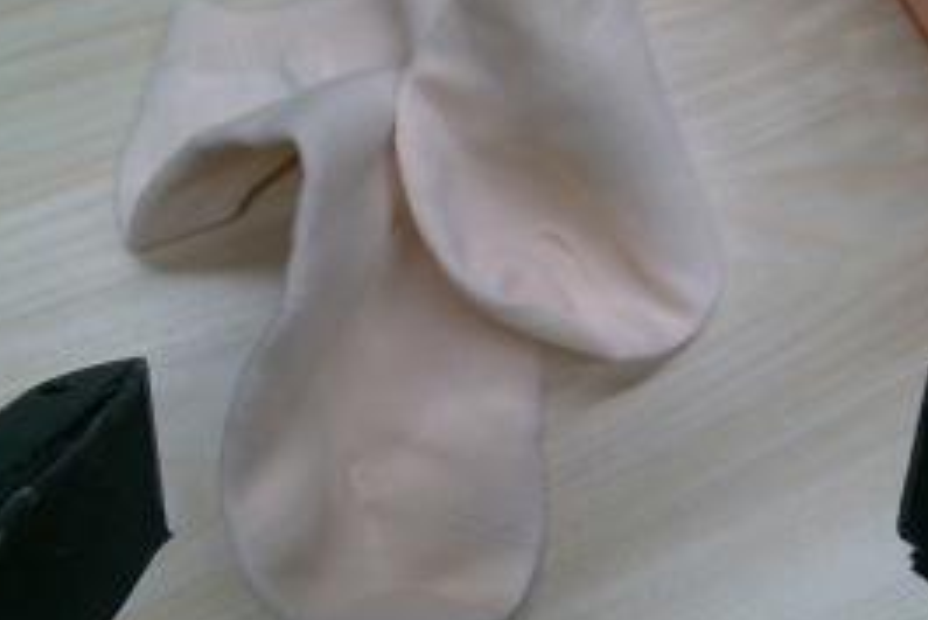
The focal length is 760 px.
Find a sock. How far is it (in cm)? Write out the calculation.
Position in the image: (551, 187)
Edges: (407, 183), (658, 94)
Apparent size = sqrt((658 - 407)^2 + (183 - 94)^2) = 266 px
Actual size: about 6.1 cm
Distance = focal length * actual size / apparent size = 760 * 6.1 / 266 = 17.4 cm
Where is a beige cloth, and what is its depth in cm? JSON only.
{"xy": [449, 92], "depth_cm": 16.9}
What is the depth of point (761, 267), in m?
0.178
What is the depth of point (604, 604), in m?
0.158
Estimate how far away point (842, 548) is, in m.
0.162
